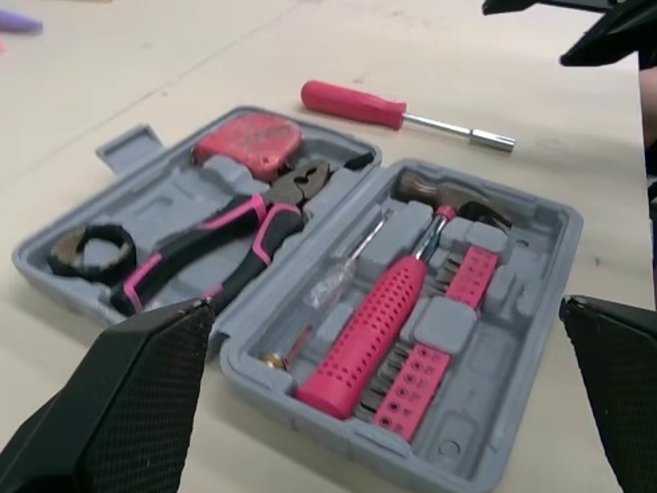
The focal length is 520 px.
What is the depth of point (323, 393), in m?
0.195
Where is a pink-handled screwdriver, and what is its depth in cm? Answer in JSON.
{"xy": [321, 96], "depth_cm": 41.2}
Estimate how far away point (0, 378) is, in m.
0.212
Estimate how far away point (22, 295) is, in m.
0.248
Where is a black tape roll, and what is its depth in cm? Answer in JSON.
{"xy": [66, 253], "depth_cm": 25.3}
